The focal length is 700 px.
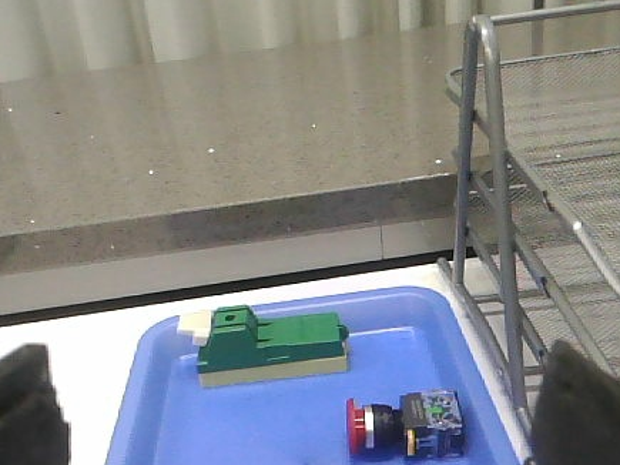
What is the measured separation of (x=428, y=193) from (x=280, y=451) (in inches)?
11.25

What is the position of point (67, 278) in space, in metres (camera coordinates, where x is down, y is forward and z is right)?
(0.044, 0.667, -0.231)

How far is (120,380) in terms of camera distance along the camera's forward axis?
0.581m

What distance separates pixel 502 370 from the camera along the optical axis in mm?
512

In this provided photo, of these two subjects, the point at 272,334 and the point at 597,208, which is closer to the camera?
the point at 597,208

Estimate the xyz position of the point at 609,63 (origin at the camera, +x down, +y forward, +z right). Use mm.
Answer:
(-142, 595, 252)

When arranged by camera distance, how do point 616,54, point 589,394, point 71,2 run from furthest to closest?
point 71,2
point 616,54
point 589,394

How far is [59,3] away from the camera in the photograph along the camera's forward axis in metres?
1.157

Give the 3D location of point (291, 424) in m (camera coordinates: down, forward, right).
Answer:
(0.139, 0.508, -0.013)

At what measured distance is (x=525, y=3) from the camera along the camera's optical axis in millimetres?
1217

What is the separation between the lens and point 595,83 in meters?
0.601

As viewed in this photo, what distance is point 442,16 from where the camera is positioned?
123.4 cm

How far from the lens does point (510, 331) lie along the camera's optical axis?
0.470 meters

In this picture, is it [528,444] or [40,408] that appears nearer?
[40,408]

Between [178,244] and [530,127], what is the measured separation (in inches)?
12.96

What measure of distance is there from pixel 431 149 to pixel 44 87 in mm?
702

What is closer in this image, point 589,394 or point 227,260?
point 589,394

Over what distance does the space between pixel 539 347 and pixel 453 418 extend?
0.072m

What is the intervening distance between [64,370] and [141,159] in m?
0.267

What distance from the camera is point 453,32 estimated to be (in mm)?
1161

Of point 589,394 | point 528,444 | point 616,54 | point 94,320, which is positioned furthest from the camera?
point 94,320

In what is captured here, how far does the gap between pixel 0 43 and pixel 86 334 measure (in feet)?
2.373

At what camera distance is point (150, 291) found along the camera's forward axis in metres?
0.683
